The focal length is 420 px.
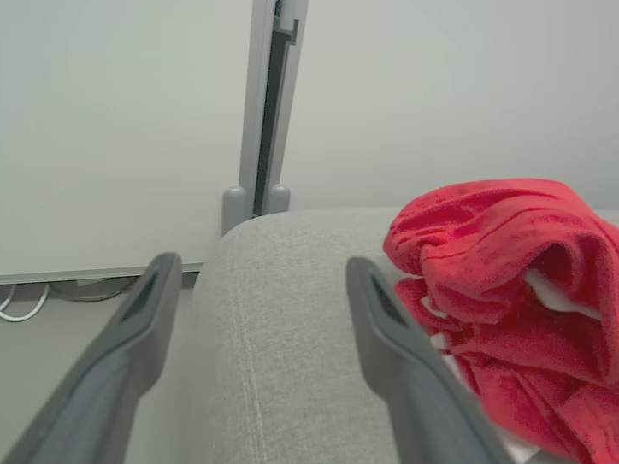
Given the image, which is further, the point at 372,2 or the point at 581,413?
the point at 372,2

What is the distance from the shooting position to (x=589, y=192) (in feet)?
3.17

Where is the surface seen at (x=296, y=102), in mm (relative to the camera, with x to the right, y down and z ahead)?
(-22, -200, 648)

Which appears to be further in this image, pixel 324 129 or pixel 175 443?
pixel 324 129

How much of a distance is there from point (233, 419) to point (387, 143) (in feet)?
1.91

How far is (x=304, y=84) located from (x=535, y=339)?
0.52 meters

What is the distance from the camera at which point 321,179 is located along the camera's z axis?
745 mm

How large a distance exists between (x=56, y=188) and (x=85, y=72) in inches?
7.26

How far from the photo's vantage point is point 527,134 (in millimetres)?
818

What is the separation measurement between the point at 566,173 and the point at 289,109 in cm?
62.0

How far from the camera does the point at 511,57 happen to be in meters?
0.71

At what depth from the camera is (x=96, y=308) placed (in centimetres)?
73.2

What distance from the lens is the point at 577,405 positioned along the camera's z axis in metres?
0.20

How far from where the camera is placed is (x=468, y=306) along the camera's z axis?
8.54 inches

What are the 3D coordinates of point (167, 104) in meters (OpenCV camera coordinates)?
(-0.205, -0.183, 0.587)

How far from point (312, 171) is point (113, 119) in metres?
0.33

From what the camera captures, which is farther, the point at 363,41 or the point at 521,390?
the point at 363,41

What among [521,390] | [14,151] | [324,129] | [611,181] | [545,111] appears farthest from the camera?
[611,181]

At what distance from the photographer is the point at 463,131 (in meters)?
0.77

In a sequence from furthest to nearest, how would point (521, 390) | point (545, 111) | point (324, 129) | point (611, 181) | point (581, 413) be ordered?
point (611, 181) → point (545, 111) → point (324, 129) → point (521, 390) → point (581, 413)

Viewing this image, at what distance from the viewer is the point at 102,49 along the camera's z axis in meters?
0.52

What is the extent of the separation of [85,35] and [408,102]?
1.599 feet

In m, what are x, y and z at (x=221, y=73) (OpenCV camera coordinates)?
(-0.125, -0.225, 0.588)
